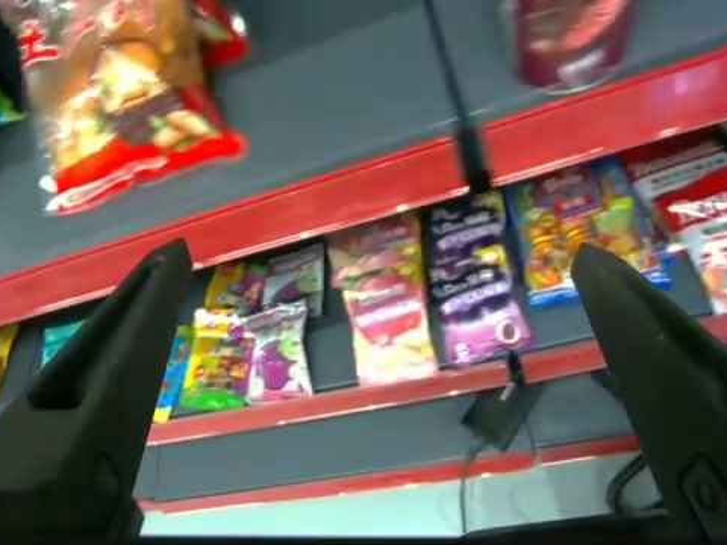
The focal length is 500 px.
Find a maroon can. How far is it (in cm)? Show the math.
Position in the image: (571, 32)
Endpoints: (517, 46), (624, 46)
Size in pixels = 624 - 517 = 107 px
Real size ≈ 5.5 cm
Depth = focal length · real size / size in pixels = 500 · 5.5 / 107 = 25.7 cm
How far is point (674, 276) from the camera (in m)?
0.610
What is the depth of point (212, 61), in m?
0.442
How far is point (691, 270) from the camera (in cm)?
60.5
